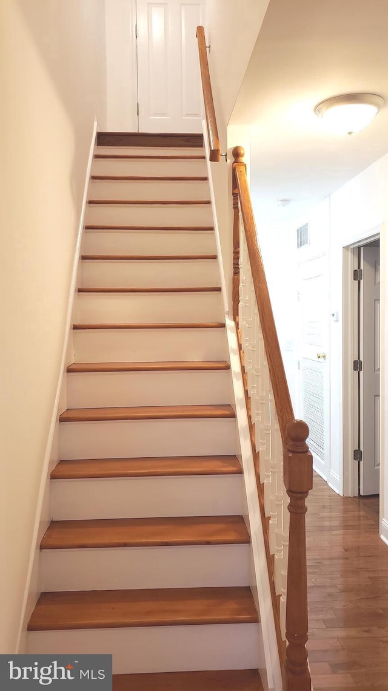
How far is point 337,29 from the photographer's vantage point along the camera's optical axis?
1796mm

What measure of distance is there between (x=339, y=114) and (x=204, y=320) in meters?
1.25

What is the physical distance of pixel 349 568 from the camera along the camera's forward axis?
2961 millimetres

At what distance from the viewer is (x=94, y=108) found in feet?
12.7

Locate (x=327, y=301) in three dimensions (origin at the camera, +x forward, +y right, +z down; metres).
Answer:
(4.53, 1.19, -0.39)

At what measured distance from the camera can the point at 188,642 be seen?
177 cm

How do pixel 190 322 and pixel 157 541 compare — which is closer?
pixel 157 541

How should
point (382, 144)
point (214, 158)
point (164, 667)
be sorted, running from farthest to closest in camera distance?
1. point (382, 144)
2. point (214, 158)
3. point (164, 667)

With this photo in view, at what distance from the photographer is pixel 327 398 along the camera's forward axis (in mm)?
4570

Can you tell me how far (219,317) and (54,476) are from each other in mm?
1313

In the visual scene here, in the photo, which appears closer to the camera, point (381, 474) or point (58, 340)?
point (58, 340)

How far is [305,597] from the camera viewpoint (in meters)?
1.38

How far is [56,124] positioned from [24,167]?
70 cm

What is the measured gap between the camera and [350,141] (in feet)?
9.93

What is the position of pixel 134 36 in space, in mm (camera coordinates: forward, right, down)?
(4945, -582, -3010)

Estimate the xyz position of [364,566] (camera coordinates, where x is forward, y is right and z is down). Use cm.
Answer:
(299, 100, 130)

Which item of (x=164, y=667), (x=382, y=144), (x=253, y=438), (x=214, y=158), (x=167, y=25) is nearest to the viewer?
(x=164, y=667)

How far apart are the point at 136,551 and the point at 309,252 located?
3.83m

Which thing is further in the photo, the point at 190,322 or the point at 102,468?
the point at 190,322

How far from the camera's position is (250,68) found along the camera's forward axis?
2072 millimetres

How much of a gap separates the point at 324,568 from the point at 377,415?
5.27 ft

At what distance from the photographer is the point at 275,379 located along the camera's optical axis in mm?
1570

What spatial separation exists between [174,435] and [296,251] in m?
3.78
